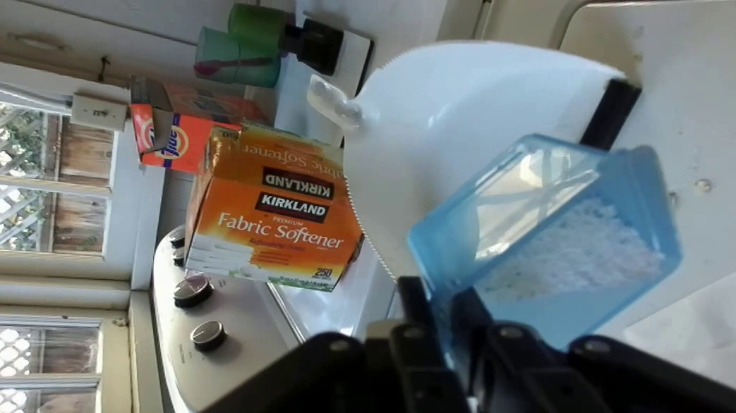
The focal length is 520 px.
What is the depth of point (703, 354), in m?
0.26
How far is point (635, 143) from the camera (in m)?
0.30
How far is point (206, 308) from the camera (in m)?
0.84
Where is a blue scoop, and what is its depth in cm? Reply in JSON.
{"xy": [562, 318], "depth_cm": 16.6}
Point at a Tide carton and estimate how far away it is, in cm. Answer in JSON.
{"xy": [185, 131], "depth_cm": 84.5}
